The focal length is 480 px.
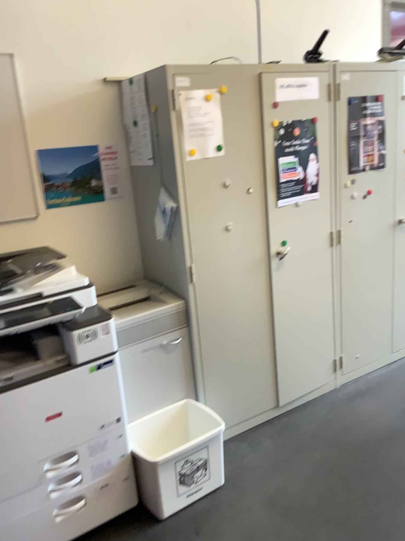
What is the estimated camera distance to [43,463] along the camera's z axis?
187 cm

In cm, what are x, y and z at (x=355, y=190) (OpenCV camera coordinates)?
(91, -48, 288)

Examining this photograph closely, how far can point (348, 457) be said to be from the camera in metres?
2.41

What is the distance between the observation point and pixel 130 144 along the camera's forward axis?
239 cm

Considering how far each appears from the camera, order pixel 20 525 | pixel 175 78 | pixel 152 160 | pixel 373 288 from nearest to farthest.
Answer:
pixel 20 525
pixel 175 78
pixel 152 160
pixel 373 288

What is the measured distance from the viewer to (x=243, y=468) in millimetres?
2390

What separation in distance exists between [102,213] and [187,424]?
117 centimetres

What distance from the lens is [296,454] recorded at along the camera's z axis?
97.0 inches

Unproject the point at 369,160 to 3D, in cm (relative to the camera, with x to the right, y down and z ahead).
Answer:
(100, -66, 289)

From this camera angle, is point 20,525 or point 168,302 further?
point 168,302

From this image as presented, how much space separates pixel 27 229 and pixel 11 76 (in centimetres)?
71

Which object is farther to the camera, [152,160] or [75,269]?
[75,269]

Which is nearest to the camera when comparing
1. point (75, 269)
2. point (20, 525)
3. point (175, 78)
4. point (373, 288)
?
point (20, 525)

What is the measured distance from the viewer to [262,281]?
8.42ft

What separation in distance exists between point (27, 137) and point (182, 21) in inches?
42.7

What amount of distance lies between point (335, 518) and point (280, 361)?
2.88 ft

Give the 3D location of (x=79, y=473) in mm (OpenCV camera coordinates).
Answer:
(-492, 811, 1964)

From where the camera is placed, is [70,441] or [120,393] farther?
[120,393]

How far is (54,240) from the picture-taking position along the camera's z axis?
2.45 m

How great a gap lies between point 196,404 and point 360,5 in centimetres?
290

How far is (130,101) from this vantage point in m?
2.29

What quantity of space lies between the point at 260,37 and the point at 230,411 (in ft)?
7.21

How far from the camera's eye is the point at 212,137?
2.25 metres
